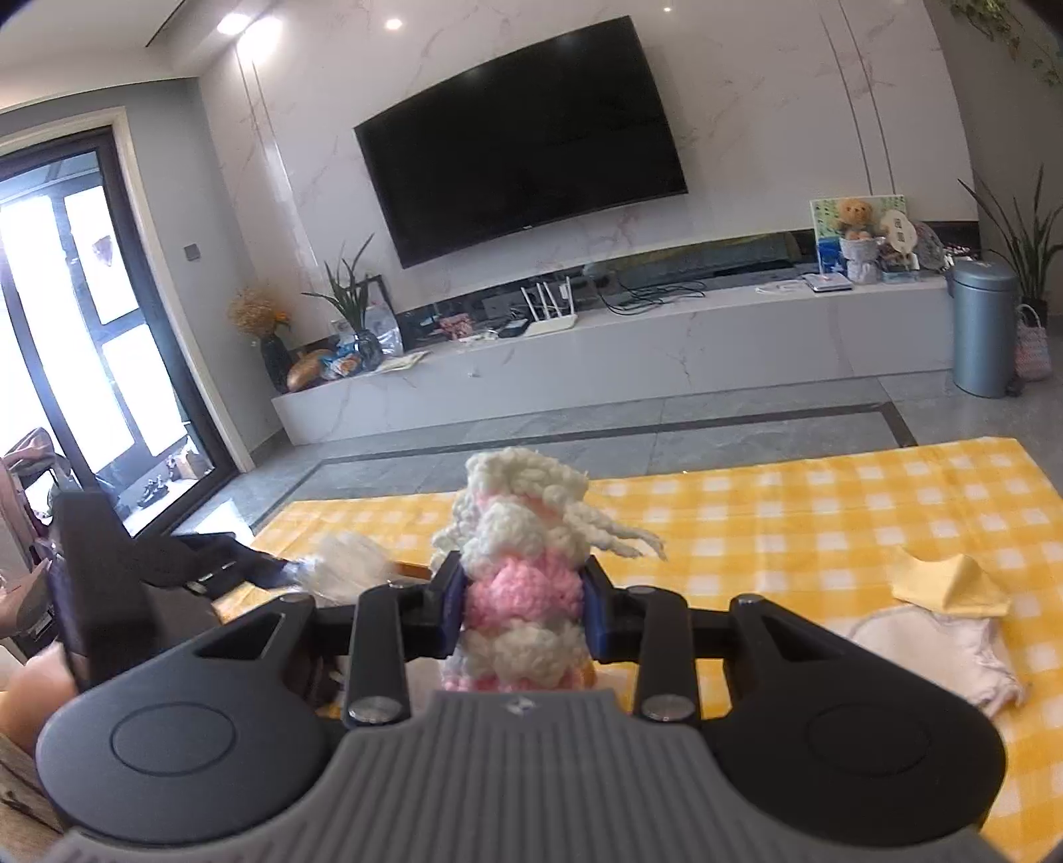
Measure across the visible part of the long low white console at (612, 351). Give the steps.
Physical span ≈ 32.7 cm
Edge pixels: (607, 310), (618, 401)
Span in pixels = √((618 − 607)² + (401 − 310)²) = 92 px
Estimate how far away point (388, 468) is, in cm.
191.4
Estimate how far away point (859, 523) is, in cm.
39.0
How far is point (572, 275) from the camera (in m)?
1.831
